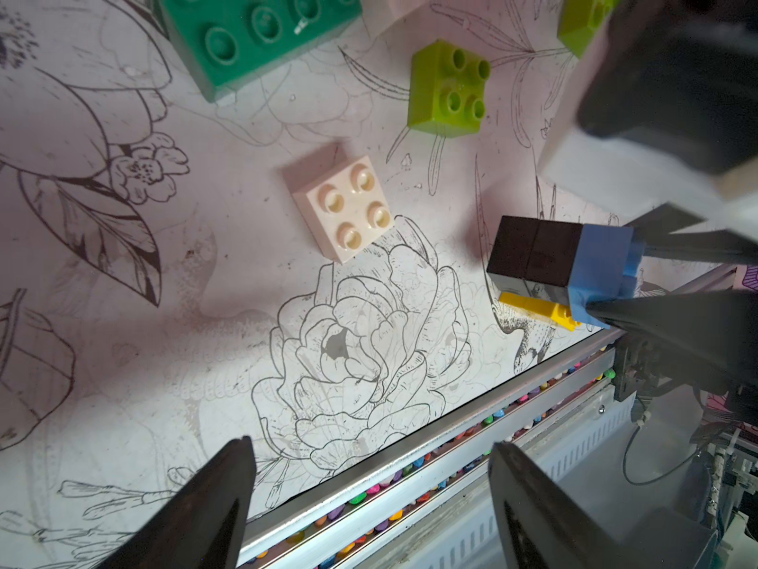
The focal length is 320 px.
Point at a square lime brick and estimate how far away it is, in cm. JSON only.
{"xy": [451, 72], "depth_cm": 14.2}
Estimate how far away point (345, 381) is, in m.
0.170
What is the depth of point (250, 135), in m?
0.125
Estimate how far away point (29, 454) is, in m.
0.109
